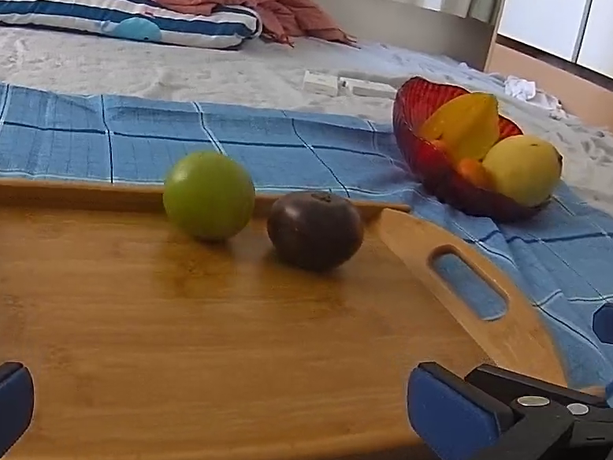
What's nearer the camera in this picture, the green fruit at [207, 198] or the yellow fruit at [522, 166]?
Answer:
The closer one is the green fruit.
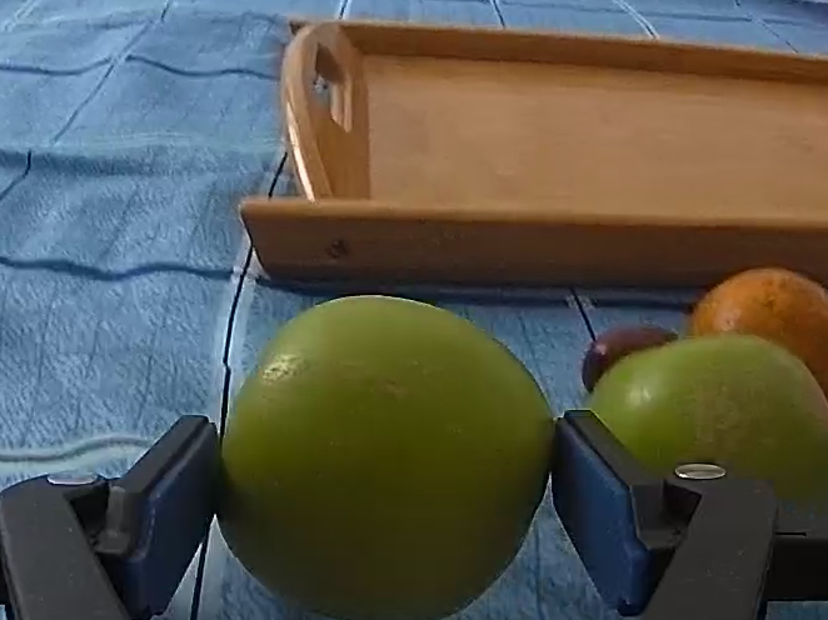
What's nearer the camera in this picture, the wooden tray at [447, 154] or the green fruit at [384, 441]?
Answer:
The closer one is the green fruit.
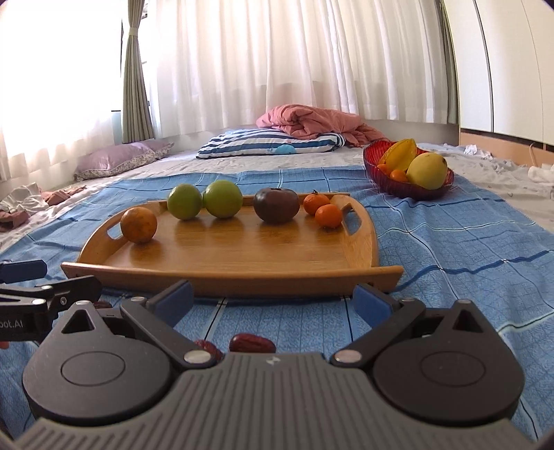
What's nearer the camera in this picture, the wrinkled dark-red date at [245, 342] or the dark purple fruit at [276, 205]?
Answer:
The closer one is the wrinkled dark-red date.
